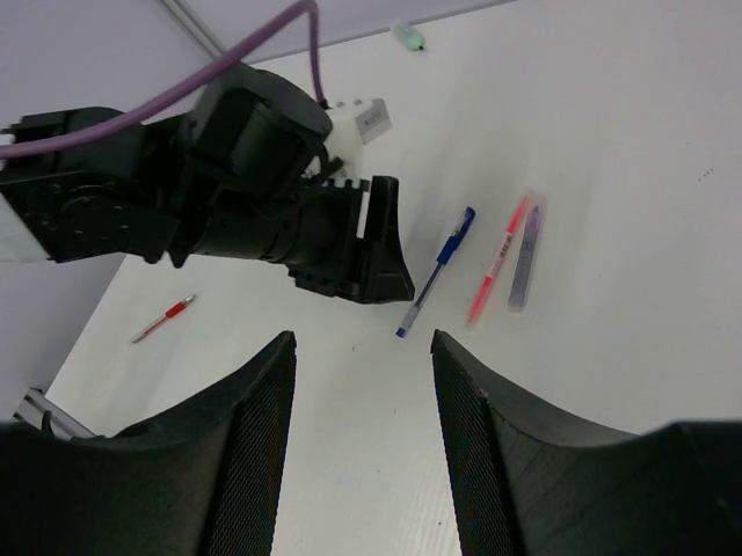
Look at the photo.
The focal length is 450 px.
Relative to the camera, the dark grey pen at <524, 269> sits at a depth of 402 mm.
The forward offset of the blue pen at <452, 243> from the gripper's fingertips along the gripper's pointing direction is 235 mm.
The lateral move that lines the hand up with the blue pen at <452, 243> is 86 mm to the right.
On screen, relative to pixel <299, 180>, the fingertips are lower.
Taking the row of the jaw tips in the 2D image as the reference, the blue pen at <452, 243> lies above it.
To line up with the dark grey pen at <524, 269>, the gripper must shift right.
